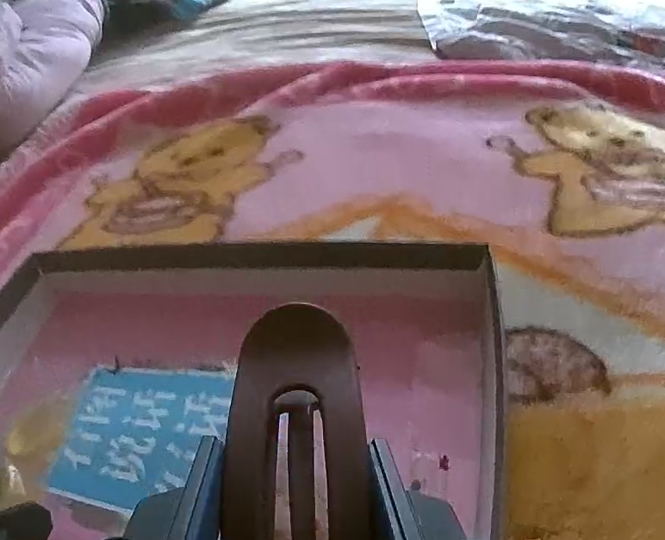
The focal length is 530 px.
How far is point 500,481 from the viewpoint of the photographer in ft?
0.544

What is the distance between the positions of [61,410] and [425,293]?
21.1 centimetres

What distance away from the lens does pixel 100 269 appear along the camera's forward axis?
1.055 feet

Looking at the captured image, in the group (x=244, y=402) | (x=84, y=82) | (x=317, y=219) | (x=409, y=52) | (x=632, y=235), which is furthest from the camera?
(x=84, y=82)

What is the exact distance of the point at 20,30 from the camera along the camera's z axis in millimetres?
588

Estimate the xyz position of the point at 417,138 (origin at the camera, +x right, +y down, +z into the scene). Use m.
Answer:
(0.072, -0.112, 0.434)

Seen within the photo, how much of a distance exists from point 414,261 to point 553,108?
283 millimetres

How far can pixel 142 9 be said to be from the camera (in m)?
1.021

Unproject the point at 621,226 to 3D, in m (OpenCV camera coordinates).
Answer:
(0.192, -0.032, 0.313)

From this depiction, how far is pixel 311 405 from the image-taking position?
0.402 feet

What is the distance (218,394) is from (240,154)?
272 mm

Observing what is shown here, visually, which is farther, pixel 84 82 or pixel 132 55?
pixel 132 55

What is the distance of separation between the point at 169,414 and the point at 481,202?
0.243 metres

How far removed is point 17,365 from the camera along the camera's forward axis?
0.295 m

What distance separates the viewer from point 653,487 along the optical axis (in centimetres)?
18.2

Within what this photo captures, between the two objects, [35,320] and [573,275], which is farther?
[35,320]

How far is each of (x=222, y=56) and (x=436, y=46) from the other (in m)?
0.348

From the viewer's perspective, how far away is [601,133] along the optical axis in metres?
0.411

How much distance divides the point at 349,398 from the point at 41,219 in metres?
0.436

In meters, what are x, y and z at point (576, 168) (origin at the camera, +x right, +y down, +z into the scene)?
(0.188, -0.081, 0.372)

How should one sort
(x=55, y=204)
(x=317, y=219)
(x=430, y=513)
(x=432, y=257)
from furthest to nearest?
(x=55, y=204) > (x=317, y=219) > (x=432, y=257) > (x=430, y=513)

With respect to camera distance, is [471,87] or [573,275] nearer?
[573,275]

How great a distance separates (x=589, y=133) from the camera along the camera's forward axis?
0.411 metres
